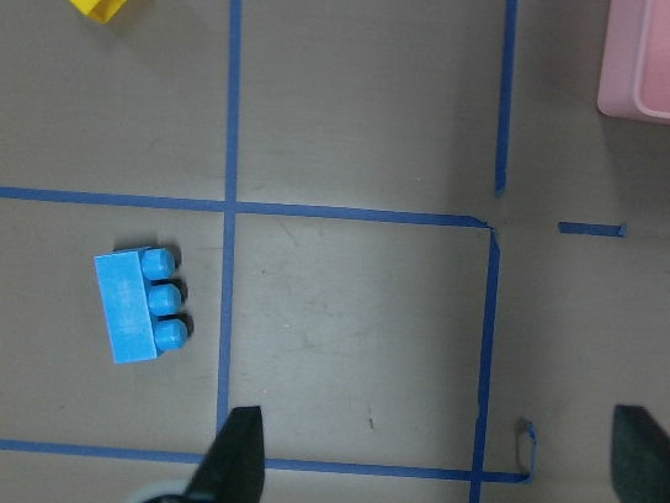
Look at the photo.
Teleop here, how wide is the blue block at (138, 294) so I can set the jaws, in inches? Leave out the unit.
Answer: 2.5
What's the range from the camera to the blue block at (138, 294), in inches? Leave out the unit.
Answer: 19.3
